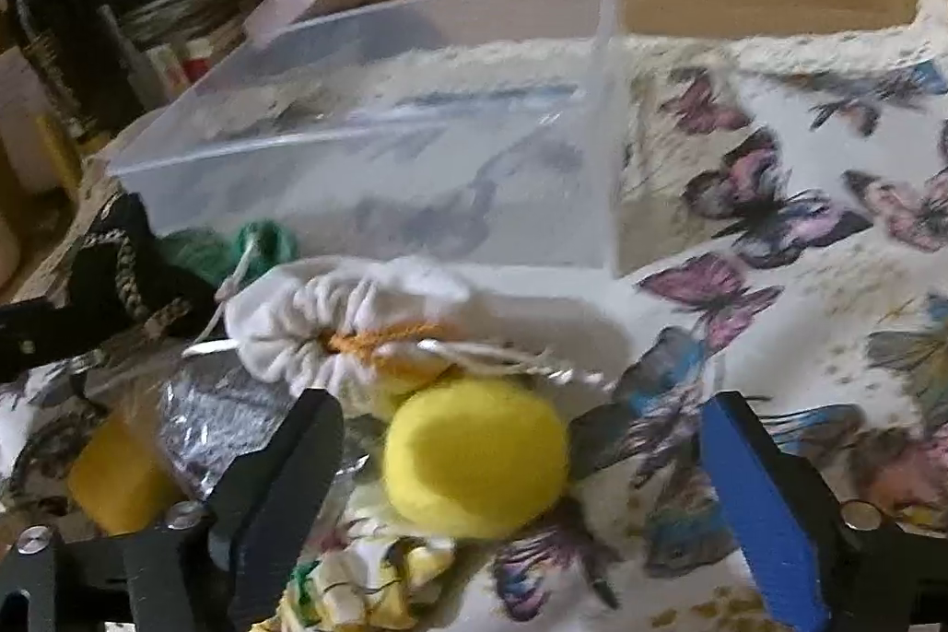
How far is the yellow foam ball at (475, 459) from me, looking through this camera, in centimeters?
13.1 cm
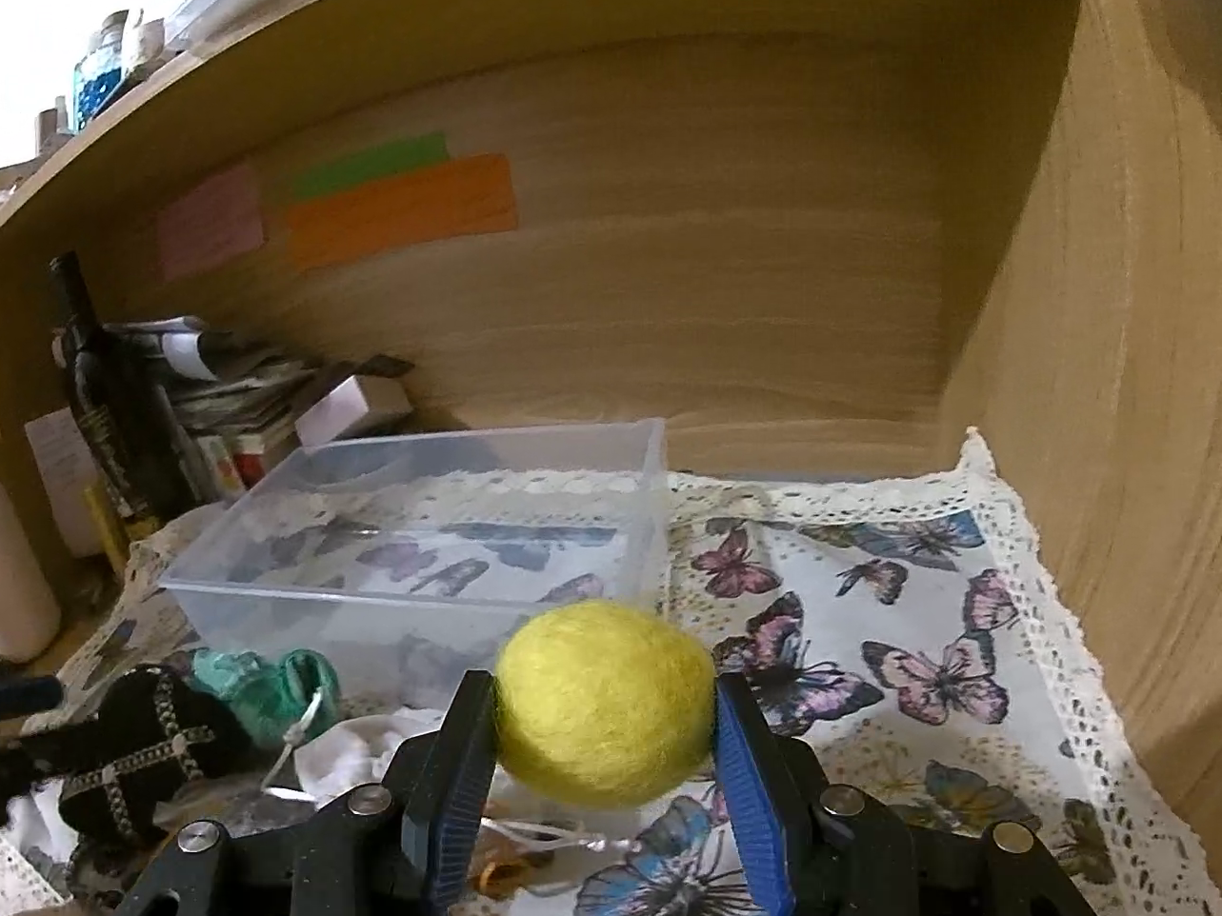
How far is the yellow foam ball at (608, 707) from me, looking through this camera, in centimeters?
9.9 cm
